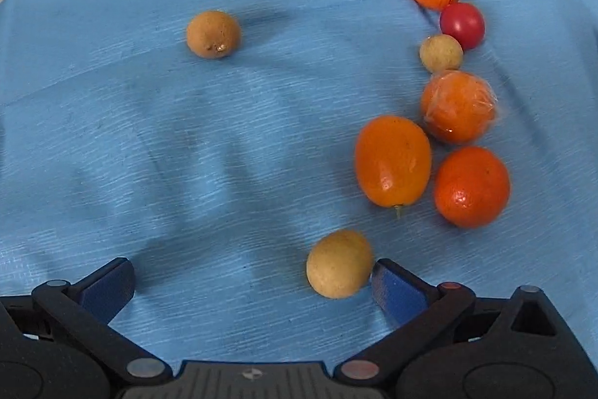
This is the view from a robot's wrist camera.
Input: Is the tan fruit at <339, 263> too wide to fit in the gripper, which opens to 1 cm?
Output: yes
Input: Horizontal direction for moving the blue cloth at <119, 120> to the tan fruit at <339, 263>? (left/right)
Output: right
